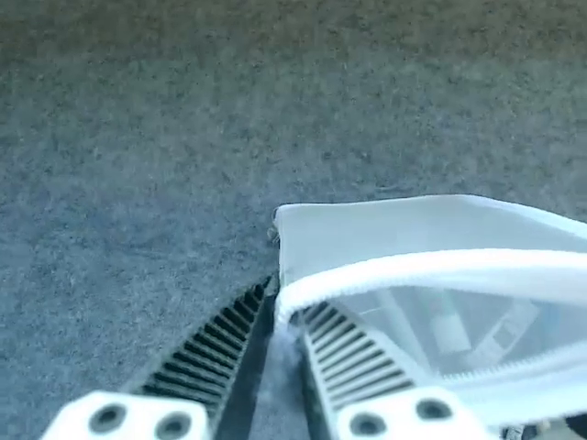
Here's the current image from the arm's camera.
1. I'm trying to tell which is farther from the camera, the spot at pixel [231, 38] or the spot at pixel [56, 337].
the spot at pixel [231, 38]
2. I'm trying to tell which is farther from the camera, the spot at pixel [309, 117] or the spot at pixel [81, 344].
the spot at pixel [309, 117]
3. I'm trying to tell which is farther from the camera, the spot at pixel [425, 51] or the spot at pixel [173, 230].
the spot at pixel [425, 51]
4. Find the distance between the spot at pixel [425, 51] and the spot at pixel [309, 117].
0.123 m
5. camera to the spot at pixel [566, 122] distance pls
0.331 m
6. Using depth, how far is the spot at pixel [81, 344] from the spot at pixel [173, 230]?
0.098 m
